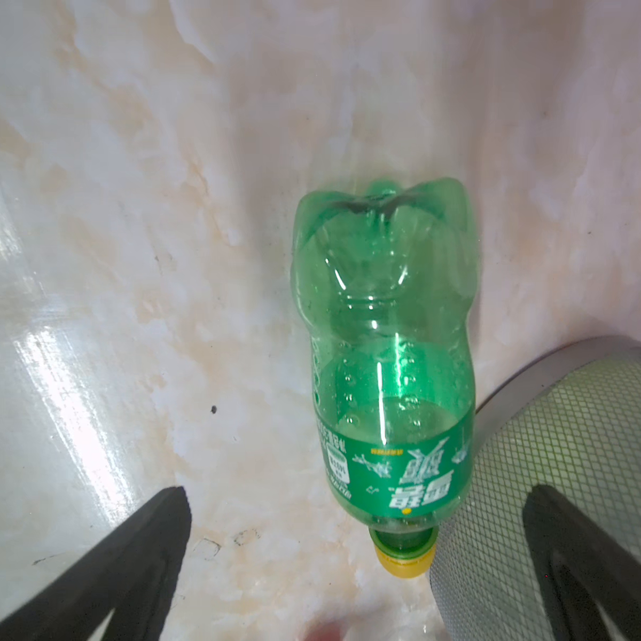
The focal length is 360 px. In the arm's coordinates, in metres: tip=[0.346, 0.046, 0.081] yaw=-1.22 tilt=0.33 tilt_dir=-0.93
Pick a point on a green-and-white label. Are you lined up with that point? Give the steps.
Green-and-white label: at (396, 482)
Spot straight below the gripper: (320, 431)
Offset right in the picture ≈ 0.021 m
Offset up in the picture ≈ -0.013 m
Picture right, in the arm's axes = (cos(yaw), sin(yaw)) = (cos(-1.22), sin(-1.22)) = (0.344, -0.939)
Picture up, in the arm's axes = (-sin(yaw), cos(yaw)) = (0.939, 0.344)
Move = offset right * picture right + offset up * picture up = 0.021 * (0.344, -0.939) + (-0.013) * (0.939, 0.344) = (-0.005, -0.024) m
New position = tip + move = (0.346, 0.046) + (-0.005, -0.024) = (0.341, 0.022) m
Length of the move = sqrt((-0.005)^2 + (-0.024)^2) = 0.025 m
Lined up (within 0.02 m)? 0.025 >= 0.02, so no
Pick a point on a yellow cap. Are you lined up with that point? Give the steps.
Yellow cap: at (406, 568)
Spot straight below the gripper: (320, 431)
Offset right in the picture ≈ 0.036 m
Offset up in the picture ≈ -0.079 m
Picture right, in the arm's axes = (cos(yaw), sin(yaw)) = (cos(-1.22), sin(-1.22)) = (0.344, -0.939)
Picture up, in the arm's axes = (-sin(yaw), cos(yaw)) = (0.939, 0.344)
Move = offset right * picture right + offset up * picture up = 0.036 * (0.344, -0.939) + (-0.079) * (0.939, 0.344) = (-0.062, -0.061) m
New position = tip + move = (0.346, 0.046) + (-0.062, -0.061) = (0.284, -0.015) m
Length of the move = sqrt((-0.062)^2 + (-0.061)^2) = 0.087 m
Lined up (within 0.02 m)? 0.087 >= 0.02, so no
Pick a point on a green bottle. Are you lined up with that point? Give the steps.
Green bottle: at (406, 425)
Spot straight below the gripper: (320, 431)
Offset right in the picture ≈ 0.023 m
Offset up in the picture ≈ 0.008 m
Picture right, in the arm's axes = (cos(yaw), sin(yaw)) = (cos(-1.22), sin(-1.22)) = (0.344, -0.939)
Picture up, in the arm's axes = (-sin(yaw), cos(yaw)) = (0.939, 0.344)
Move = offset right * picture right + offset up * picture up = 0.023 * (0.344, -0.939) + 0.008 * (0.939, 0.344) = (0.015, -0.019) m
New position = tip + move = (0.346, 0.046) + (0.015, -0.019) = (0.361, 0.027) m
Length of the move = sqrt(0.015^2 + (-0.019)^2) = 0.024 m
Lined up (within 0.02 m)? 0.024 >= 0.02, so no
